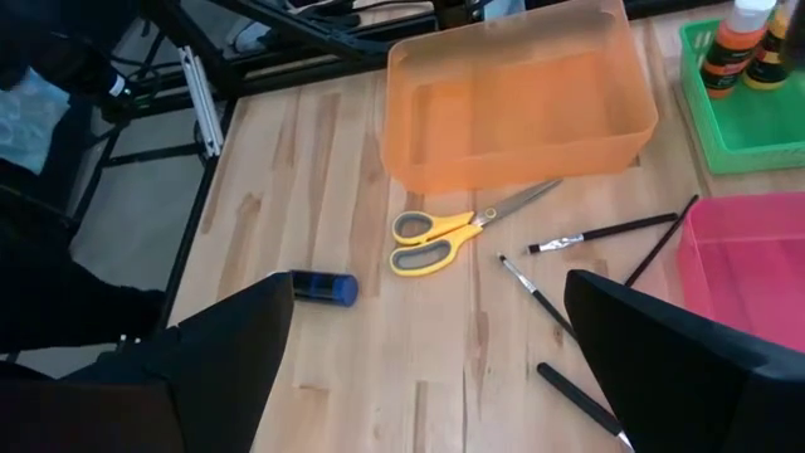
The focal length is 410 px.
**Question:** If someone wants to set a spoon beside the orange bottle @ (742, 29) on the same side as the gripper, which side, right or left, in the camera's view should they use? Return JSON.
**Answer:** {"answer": "left"}

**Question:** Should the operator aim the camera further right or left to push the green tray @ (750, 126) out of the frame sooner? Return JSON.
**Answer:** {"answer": "left"}

